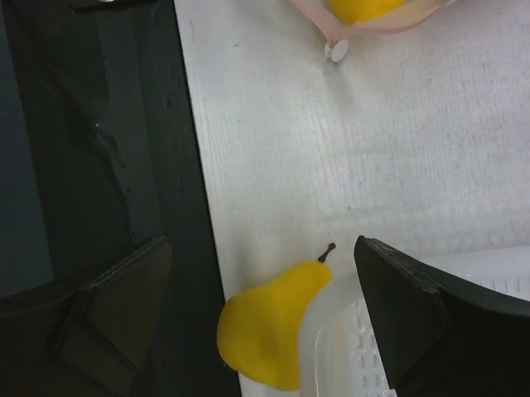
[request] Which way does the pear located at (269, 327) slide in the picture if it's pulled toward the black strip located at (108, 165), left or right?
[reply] left
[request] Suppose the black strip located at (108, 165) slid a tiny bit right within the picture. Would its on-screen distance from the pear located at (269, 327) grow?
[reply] no
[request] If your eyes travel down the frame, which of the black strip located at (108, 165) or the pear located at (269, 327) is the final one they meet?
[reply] the pear
